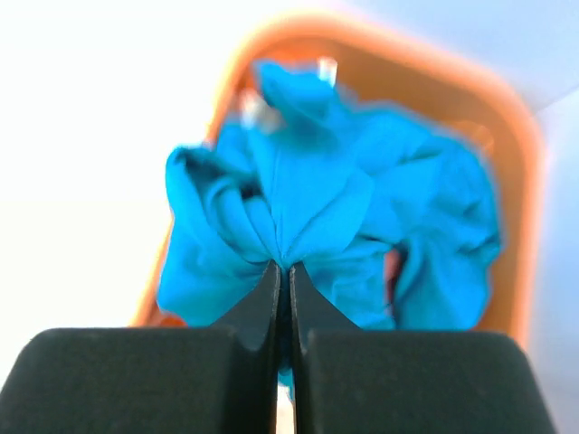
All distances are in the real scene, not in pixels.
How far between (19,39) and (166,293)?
1.522ft

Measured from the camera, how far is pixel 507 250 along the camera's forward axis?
314 millimetres

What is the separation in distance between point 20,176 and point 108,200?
0.097 metres

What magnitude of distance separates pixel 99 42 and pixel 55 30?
5.1 centimetres

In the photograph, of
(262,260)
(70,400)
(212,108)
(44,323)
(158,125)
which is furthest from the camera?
(158,125)

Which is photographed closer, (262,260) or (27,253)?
(262,260)

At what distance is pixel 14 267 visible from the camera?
0.371 m

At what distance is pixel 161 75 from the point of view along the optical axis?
43.0 cm

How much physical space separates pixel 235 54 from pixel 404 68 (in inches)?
5.92

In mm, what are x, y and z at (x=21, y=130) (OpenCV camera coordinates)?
(-307, -104, 402)

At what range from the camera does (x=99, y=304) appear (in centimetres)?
37.8

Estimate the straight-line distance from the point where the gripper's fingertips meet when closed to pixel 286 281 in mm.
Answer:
30

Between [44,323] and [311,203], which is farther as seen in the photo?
[44,323]

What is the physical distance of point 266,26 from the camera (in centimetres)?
28.8

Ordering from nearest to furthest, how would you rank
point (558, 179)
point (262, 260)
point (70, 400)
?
point (70, 400), point (262, 260), point (558, 179)

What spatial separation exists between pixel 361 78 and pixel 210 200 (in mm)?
247

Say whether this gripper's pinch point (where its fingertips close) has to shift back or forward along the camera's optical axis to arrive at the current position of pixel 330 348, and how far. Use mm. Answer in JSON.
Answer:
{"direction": "back", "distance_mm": 116}

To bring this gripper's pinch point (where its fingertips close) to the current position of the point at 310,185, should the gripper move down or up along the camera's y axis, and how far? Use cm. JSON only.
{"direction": "up", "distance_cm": 3.5}

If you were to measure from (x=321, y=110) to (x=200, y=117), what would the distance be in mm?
302

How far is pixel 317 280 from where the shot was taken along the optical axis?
0.151 m

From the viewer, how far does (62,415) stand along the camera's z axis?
0.097 feet

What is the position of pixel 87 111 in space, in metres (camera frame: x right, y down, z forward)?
(-0.242, -0.131, 0.421)

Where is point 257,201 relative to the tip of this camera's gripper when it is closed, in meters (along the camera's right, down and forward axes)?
(-0.013, -0.028, 0.004)

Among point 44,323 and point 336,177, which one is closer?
point 336,177

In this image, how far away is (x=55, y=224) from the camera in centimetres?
38.7

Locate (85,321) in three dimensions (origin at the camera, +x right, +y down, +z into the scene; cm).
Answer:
(-21.6, 10.6, 37.2)

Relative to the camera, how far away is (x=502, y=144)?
338mm
